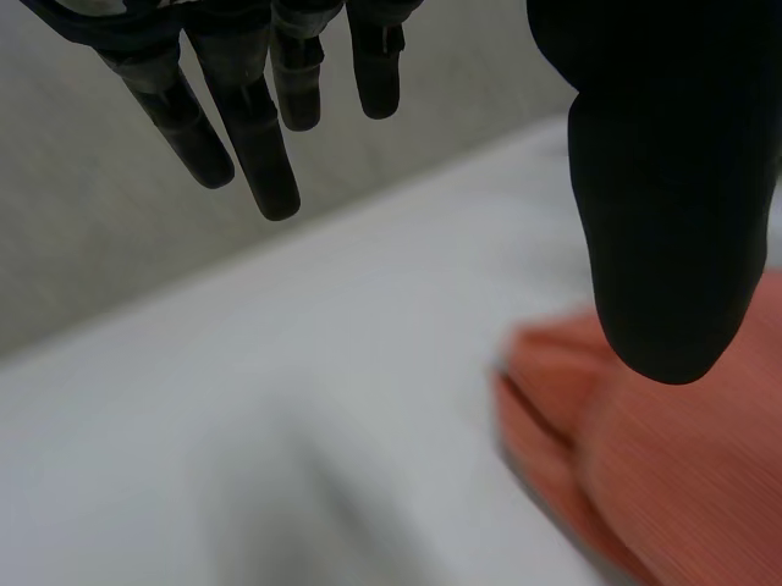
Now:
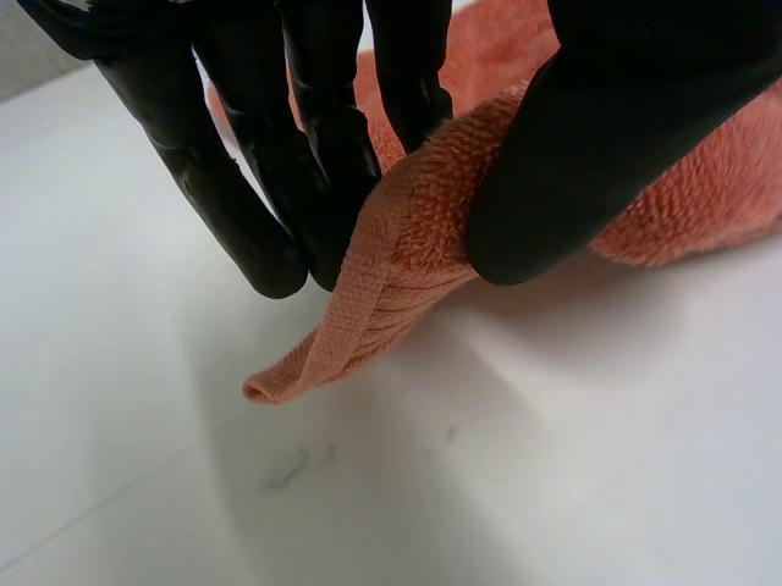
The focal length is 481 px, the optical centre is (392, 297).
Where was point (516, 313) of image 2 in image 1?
out of view
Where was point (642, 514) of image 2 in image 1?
out of view
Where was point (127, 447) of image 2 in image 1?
out of view
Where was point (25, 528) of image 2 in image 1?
out of view
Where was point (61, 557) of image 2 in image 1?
out of view
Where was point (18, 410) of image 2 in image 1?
out of view
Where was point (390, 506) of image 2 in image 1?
out of view
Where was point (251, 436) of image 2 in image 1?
out of view
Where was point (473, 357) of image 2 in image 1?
out of view
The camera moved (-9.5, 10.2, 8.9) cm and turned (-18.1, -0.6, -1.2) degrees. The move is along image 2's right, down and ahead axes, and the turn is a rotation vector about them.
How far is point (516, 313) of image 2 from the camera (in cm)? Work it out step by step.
In image 1: out of view, so can't triangulate
Depth by eye ≈ 18.1 cm
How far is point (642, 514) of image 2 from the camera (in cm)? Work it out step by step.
In image 1: out of view, so can't triangulate
Depth by eye ≈ 13.0 cm
